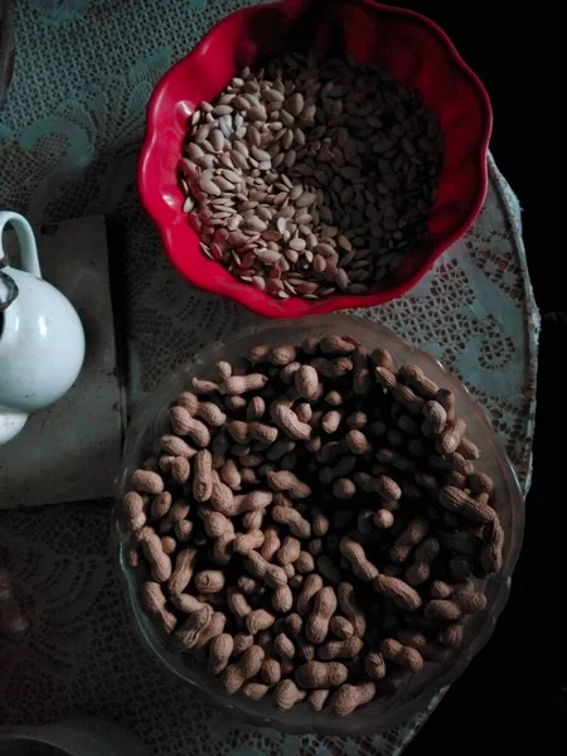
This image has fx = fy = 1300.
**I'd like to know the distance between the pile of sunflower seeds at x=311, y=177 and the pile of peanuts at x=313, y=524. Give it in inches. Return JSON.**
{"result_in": 9.5}

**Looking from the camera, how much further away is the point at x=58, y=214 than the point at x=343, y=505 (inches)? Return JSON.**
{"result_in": 4.9}

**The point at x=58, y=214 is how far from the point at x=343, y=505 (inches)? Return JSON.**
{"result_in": 11.8}

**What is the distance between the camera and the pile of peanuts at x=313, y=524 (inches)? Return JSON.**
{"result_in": 31.2}

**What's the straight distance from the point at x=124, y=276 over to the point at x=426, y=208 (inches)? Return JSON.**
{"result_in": 8.4}

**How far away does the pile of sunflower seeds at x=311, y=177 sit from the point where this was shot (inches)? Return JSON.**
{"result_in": 34.7}

